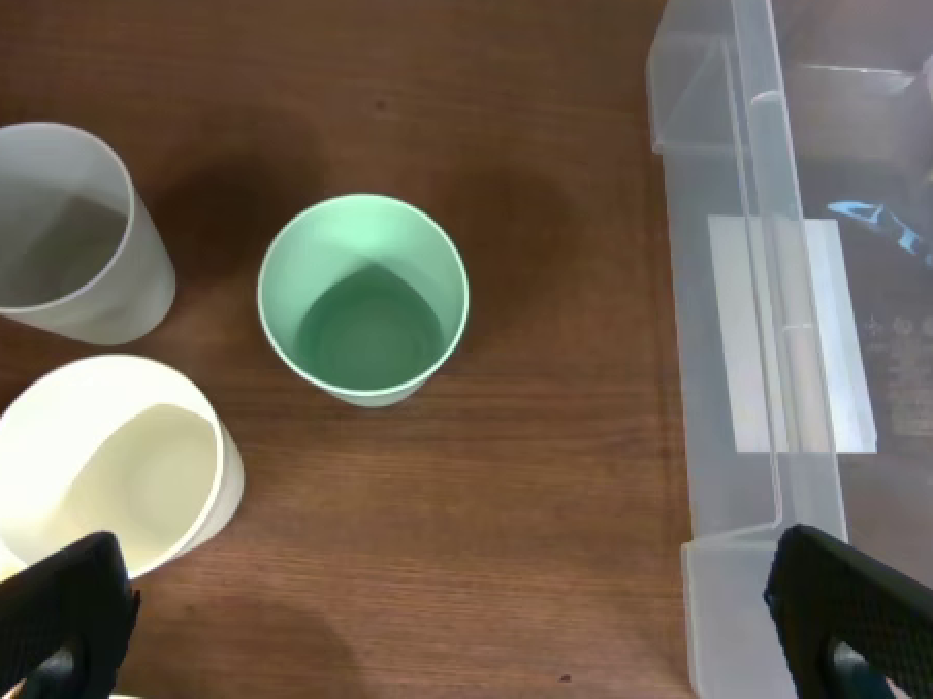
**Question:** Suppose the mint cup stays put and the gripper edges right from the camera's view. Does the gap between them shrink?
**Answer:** no

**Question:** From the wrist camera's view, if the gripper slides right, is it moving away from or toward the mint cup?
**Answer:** away from

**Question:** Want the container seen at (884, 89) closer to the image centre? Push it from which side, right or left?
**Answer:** right

